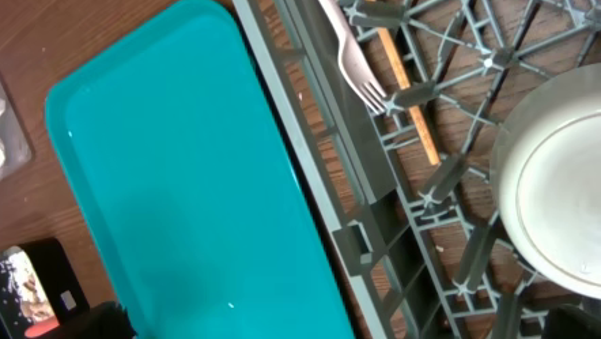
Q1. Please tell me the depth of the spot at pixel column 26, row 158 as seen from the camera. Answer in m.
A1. 0.584 m.

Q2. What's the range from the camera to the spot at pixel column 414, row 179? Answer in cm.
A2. 32.3 cm.

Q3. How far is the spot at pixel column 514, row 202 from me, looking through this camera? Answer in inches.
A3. 8.0 in.

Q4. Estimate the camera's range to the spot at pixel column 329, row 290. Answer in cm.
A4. 39.3 cm.

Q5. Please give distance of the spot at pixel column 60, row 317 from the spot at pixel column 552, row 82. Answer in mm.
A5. 604 mm.

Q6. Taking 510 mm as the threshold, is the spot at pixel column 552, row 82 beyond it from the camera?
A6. Nope.

